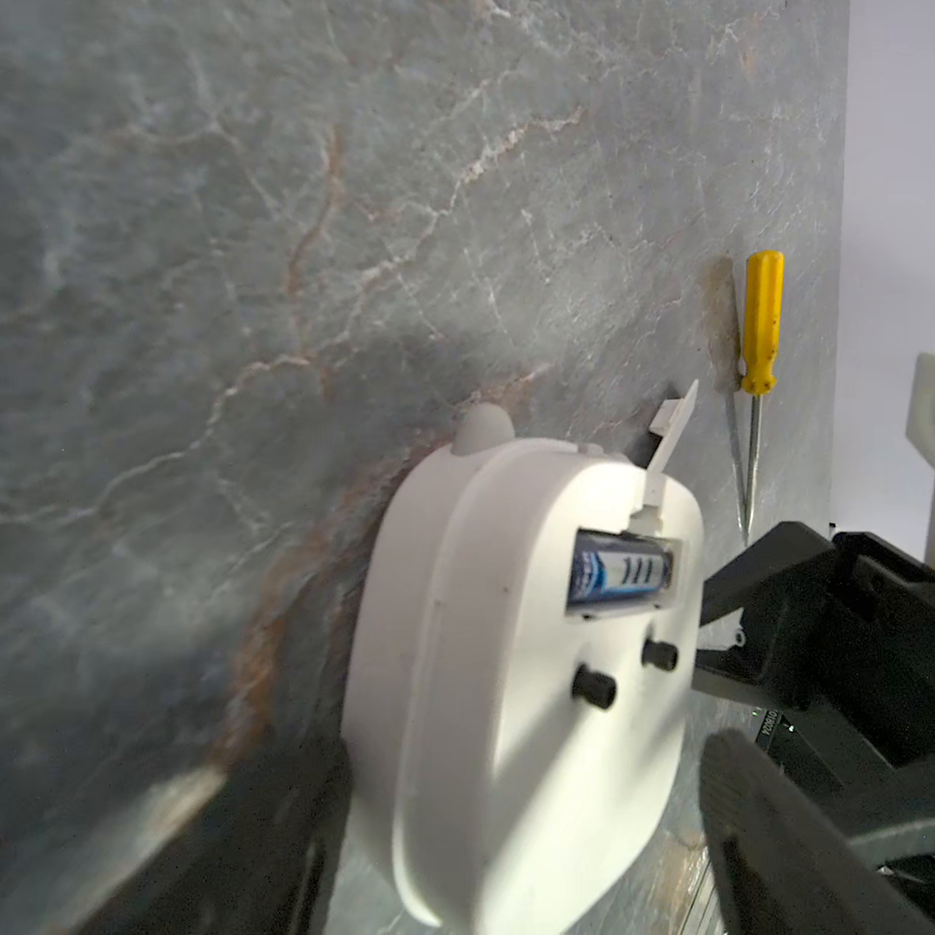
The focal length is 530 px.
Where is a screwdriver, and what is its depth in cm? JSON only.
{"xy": [767, 264], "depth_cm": 25.5}
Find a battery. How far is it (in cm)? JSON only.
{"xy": [622, 566], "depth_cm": 10.7}
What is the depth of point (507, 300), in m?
0.13
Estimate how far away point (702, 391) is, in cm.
24.1
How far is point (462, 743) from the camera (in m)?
0.08
